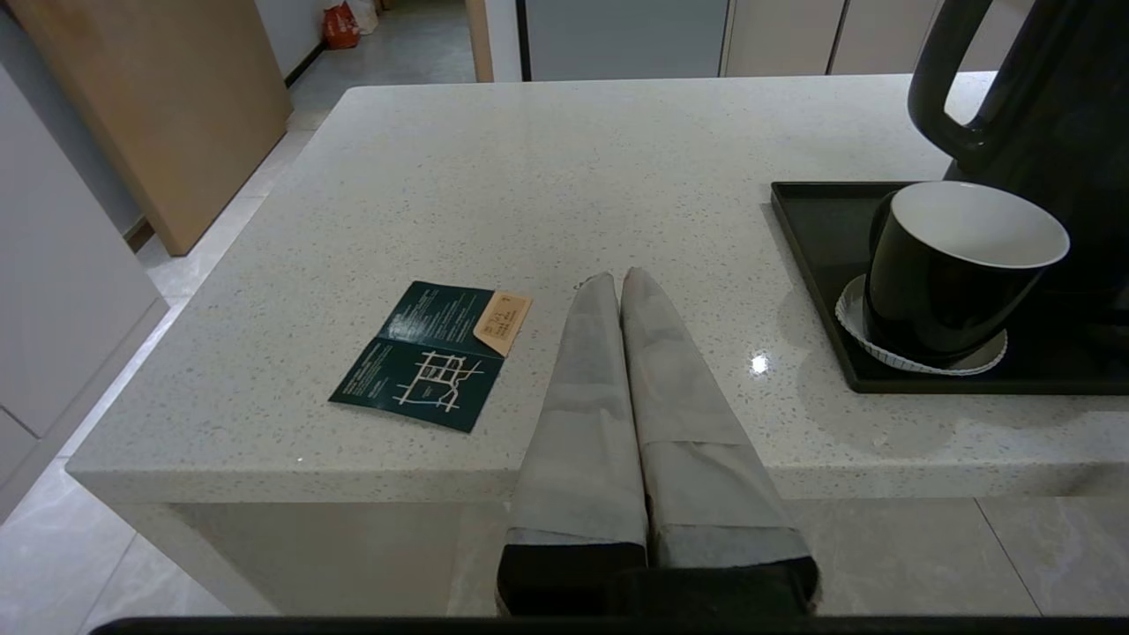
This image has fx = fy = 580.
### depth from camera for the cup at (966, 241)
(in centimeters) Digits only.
34.1

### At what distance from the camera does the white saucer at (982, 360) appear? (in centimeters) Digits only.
35.8

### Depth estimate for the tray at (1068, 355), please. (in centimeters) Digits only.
36.9

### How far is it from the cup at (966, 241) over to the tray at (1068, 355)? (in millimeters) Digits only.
116

